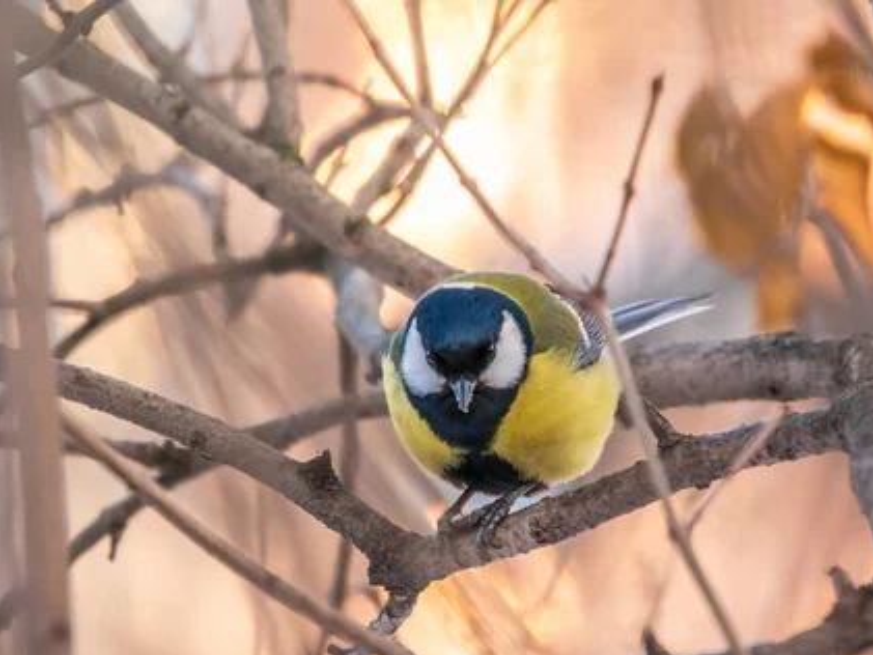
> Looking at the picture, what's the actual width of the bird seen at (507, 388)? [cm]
About 6.3 centimeters.
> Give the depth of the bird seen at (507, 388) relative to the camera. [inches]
About 18.6 inches.
